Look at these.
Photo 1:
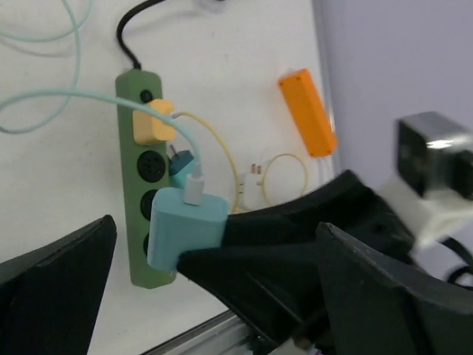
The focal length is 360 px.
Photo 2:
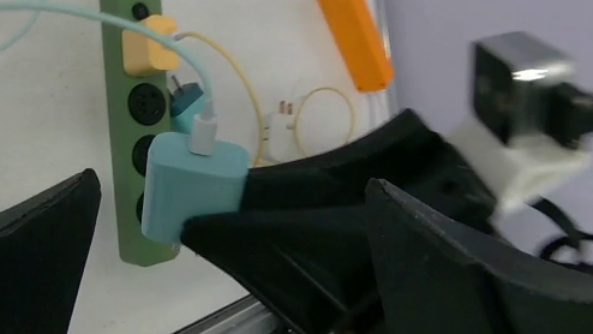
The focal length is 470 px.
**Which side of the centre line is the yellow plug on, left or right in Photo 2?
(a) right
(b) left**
b

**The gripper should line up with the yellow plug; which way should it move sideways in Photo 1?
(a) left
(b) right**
a

